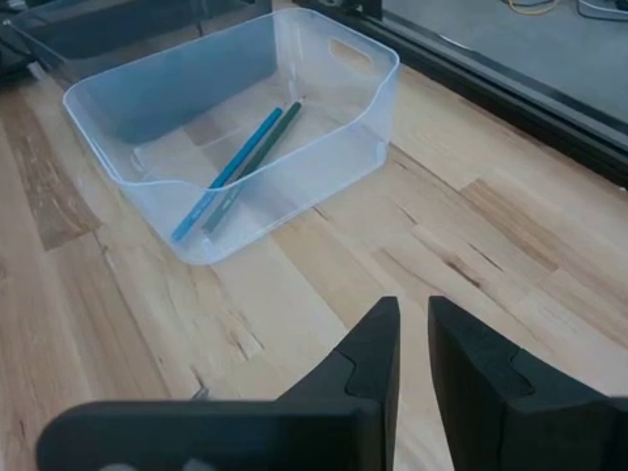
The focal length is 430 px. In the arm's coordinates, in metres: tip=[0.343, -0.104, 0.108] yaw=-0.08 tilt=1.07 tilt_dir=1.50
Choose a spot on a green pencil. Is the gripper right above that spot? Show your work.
Green pencil: at (215, 221)
Where the gripper would land: (398, 448)
Gap right in the picture: about -0.109 m
Gap up in the picture: about 0.121 m
Picture right, in the arm's axes = (cos(yaw), sin(yaw)) = (cos(-0.08), sin(-0.08)) = (0.997, -0.080)
Picture up, in the arm's axes = (-sin(yaw), cos(yaw)) = (0.080, 0.997)
Move = gap right * picture right + gap up * picture up = -0.109 * (0.997, -0.080) + 0.121 * (0.080, 0.997) = (-0.099, 0.129) m
Goal = tip + move = (0.343, -0.104) + (-0.099, 0.129) = (0.244, 0.025) m
Distance to move = sqrt((-0.099)^2 + 0.129^2) = 0.163 m
Lined up (within 0.02 m)? 0.163 >= 0.02, so no
